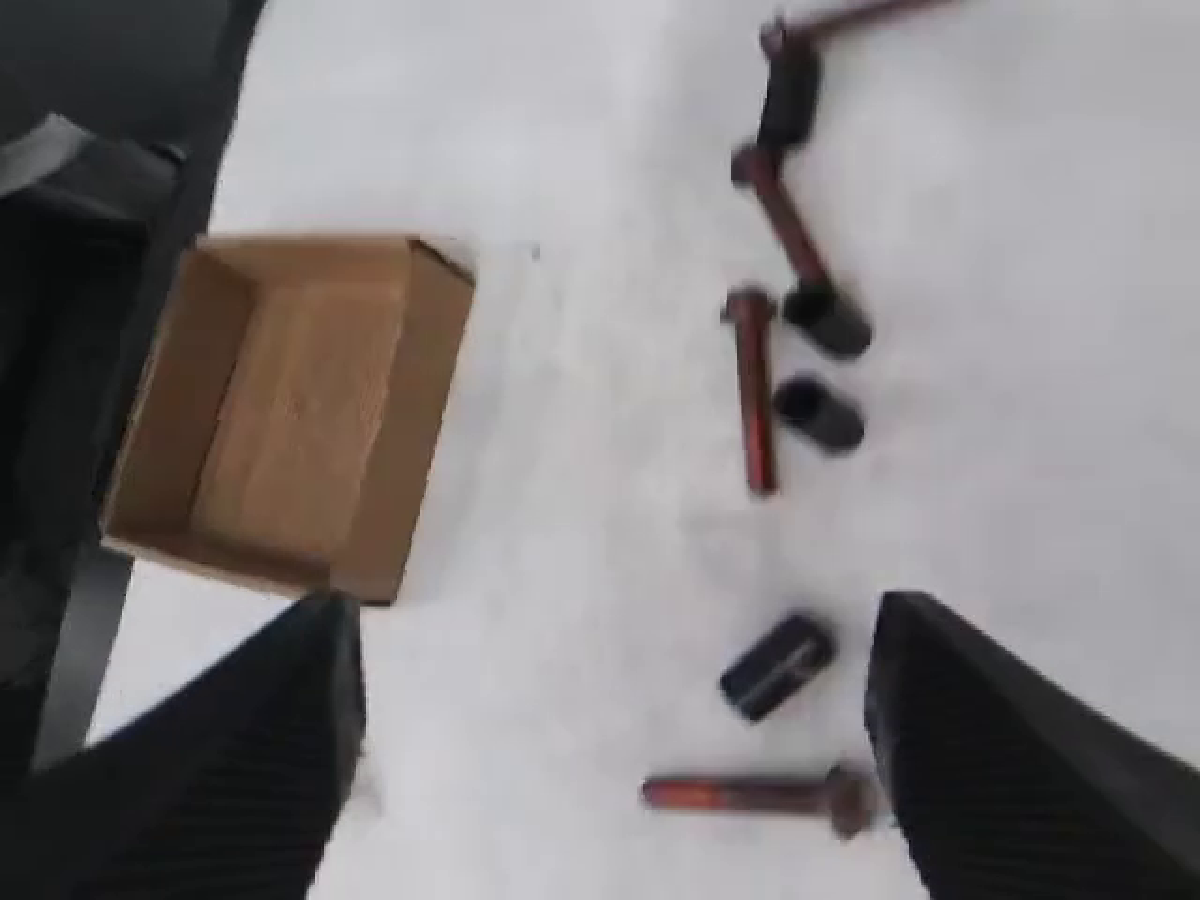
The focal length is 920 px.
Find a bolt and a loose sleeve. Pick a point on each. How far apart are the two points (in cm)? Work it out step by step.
Bolt: at (749, 797), depth ≈ 27.5 cm
Loose sleeve: at (773, 664), depth ≈ 27.2 cm
Difference across the image ≈ 4.0 cm
Depth difference = 27.5 - 27.2 = 0.3 cm
Distance = √(difference across the image² + depth difference²) = √(4.0² + 0.3²) = 4.0 cm
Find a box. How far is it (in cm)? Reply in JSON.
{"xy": [284, 402], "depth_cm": 44.1}
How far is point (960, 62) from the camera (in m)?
0.316
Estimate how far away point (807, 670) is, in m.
0.268
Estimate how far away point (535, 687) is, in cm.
32.7
